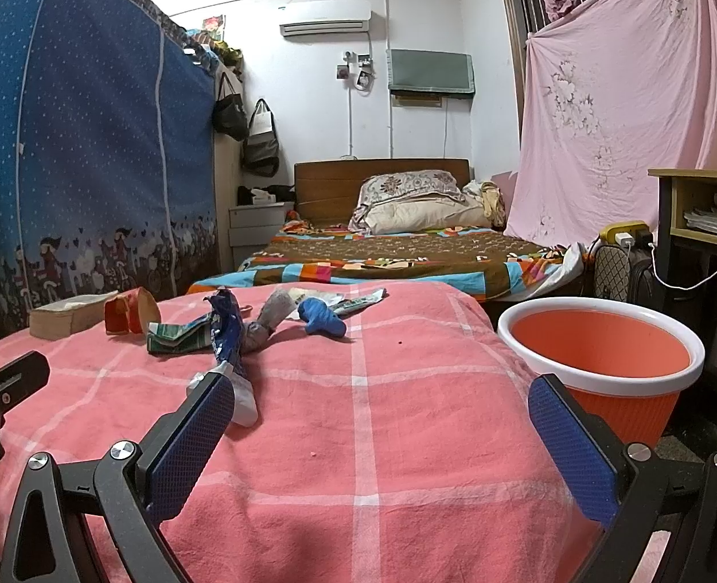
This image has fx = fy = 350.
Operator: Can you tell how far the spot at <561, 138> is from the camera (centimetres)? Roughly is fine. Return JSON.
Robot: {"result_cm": 142}
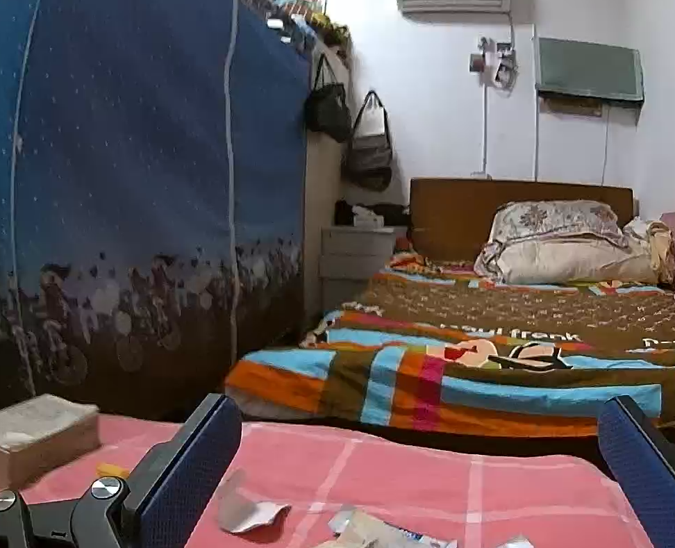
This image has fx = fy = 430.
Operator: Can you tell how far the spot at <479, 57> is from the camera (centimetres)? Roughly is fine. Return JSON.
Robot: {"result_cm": 239}
